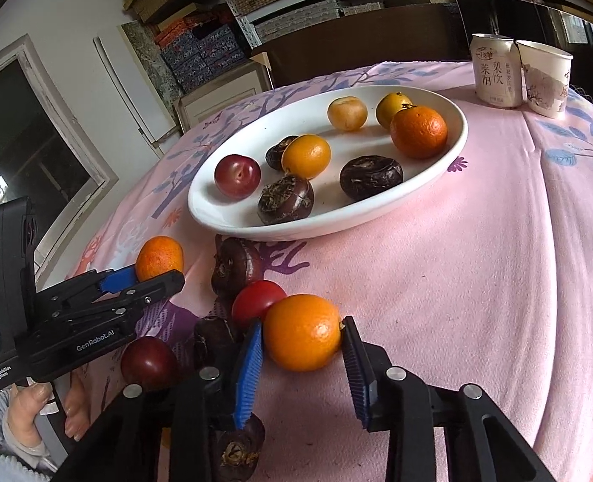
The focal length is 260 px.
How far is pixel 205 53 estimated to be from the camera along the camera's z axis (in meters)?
1.130

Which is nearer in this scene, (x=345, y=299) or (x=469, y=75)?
(x=345, y=299)

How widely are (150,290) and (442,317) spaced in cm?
18.2

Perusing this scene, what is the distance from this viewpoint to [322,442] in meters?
0.091

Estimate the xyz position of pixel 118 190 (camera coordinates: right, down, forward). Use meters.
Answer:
(-0.933, -0.282, 1.133)

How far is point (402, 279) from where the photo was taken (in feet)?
0.436

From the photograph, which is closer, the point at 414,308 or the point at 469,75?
the point at 414,308

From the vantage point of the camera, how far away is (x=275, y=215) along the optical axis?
0.555ft

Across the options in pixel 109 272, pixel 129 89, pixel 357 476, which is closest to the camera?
pixel 357 476

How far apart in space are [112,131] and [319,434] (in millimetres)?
1540

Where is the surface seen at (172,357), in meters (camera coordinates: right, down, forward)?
(-0.077, 0.070, 0.137)

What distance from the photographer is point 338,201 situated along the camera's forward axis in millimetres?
183

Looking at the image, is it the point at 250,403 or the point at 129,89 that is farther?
the point at 129,89

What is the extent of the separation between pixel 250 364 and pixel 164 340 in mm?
121

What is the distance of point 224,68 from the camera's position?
46.51 inches

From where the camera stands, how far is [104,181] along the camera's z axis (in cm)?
112.9

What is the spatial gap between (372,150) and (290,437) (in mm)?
220

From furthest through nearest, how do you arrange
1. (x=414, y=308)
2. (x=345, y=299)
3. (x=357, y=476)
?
(x=345, y=299), (x=414, y=308), (x=357, y=476)

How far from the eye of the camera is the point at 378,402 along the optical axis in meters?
0.064

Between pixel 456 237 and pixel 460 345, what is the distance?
0.067 metres

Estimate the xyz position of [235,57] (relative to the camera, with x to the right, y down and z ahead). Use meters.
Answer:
(-0.329, -0.981, 1.121)

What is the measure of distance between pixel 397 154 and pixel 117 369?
11.83 inches

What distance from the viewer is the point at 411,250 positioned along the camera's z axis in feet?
0.469
